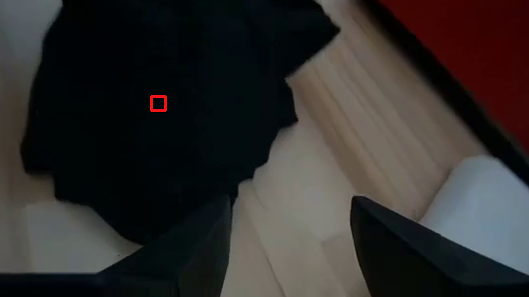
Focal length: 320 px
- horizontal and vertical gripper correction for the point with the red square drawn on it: left by 7.7 centimetres, then up by 1.4 centimetres
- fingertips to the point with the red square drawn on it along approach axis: 10.5 centimetres
